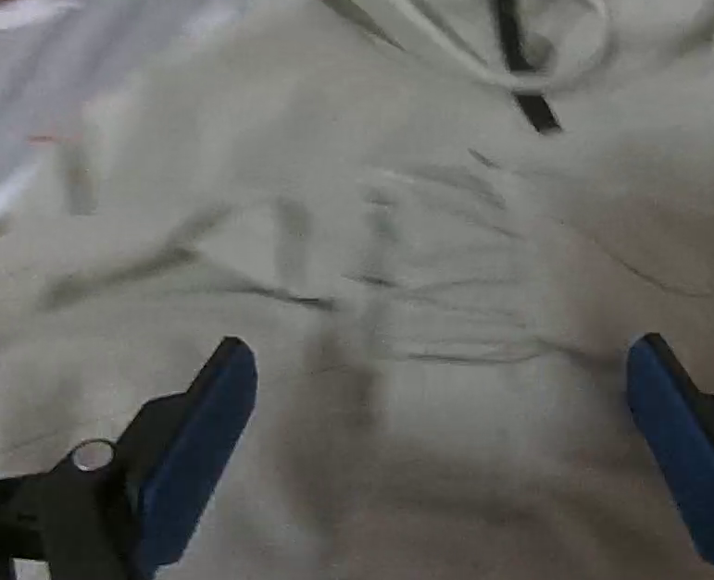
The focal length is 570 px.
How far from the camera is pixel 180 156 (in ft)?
0.593

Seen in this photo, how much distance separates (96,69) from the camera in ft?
0.804

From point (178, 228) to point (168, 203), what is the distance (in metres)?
0.013

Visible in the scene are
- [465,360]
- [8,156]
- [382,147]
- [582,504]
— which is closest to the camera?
[582,504]

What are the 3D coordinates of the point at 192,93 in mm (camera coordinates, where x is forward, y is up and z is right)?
(188, 67, -60)

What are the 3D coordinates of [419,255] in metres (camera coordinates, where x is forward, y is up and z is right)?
(0.163, 0.010, 0.018)

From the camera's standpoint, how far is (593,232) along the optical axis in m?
0.162

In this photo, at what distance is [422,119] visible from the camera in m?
0.196

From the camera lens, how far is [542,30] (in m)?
0.215

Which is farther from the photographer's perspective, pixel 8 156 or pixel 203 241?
pixel 8 156

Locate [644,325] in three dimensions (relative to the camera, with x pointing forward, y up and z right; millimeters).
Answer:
(149, -13, 81)

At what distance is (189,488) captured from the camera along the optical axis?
8.6 centimetres

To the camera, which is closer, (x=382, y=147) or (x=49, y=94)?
(x=382, y=147)

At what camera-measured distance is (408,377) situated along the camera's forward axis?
0.144 meters

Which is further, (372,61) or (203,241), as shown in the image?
(372,61)

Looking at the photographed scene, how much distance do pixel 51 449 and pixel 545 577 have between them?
0.399ft

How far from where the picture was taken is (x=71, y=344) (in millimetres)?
141

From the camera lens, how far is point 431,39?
205 millimetres

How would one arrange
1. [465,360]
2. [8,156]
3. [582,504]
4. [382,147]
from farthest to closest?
[8,156], [382,147], [465,360], [582,504]

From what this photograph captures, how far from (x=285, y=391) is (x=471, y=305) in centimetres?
5.4

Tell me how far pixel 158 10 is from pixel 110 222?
168mm

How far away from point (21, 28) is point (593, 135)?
31.3 centimetres

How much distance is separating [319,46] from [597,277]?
126mm
